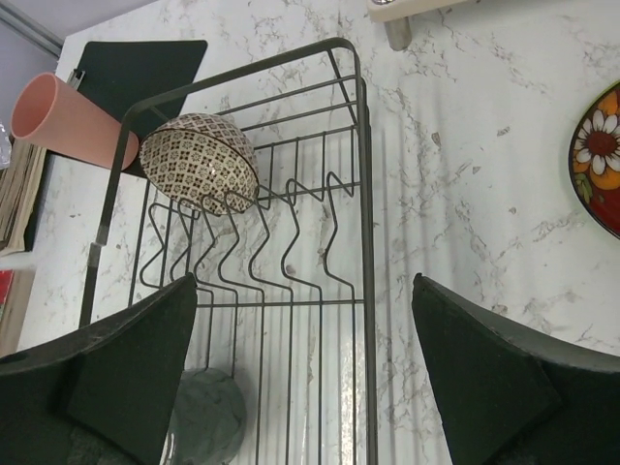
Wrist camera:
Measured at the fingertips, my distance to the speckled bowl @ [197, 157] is twenty-three centimetres.
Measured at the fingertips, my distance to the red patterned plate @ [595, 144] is twenty-seven centimetres.
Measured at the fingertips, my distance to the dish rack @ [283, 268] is twenty-four centimetres.
